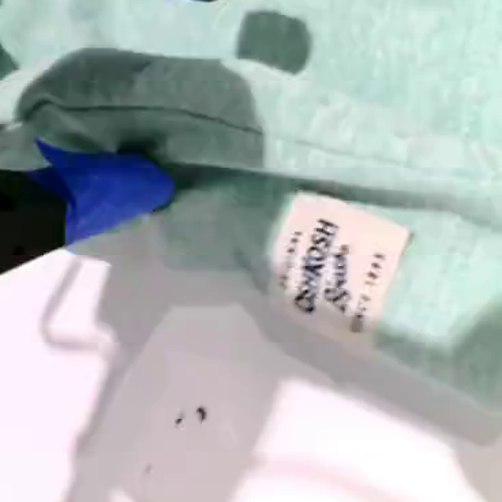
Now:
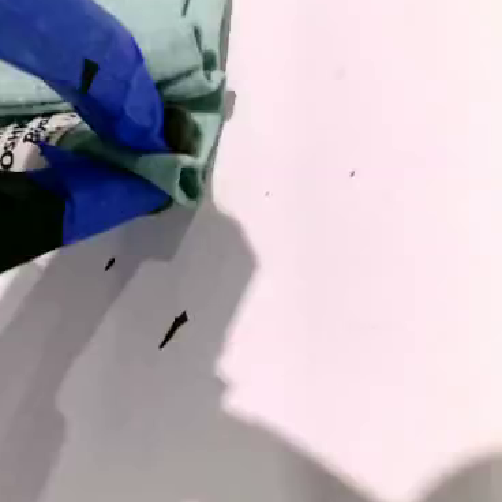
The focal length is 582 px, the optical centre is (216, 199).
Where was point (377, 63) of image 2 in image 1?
out of view
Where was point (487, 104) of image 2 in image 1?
out of view
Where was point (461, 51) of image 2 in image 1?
out of view
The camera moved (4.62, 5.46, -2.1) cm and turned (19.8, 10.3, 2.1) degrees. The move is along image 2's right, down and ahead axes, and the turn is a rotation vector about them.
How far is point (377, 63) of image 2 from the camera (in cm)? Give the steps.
In image 1: out of view, so can't triangulate
Depth by eye ≈ 9.9 cm
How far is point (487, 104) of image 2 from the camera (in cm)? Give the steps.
In image 1: out of view, so can't triangulate
Depth by eye ≈ 9.0 cm
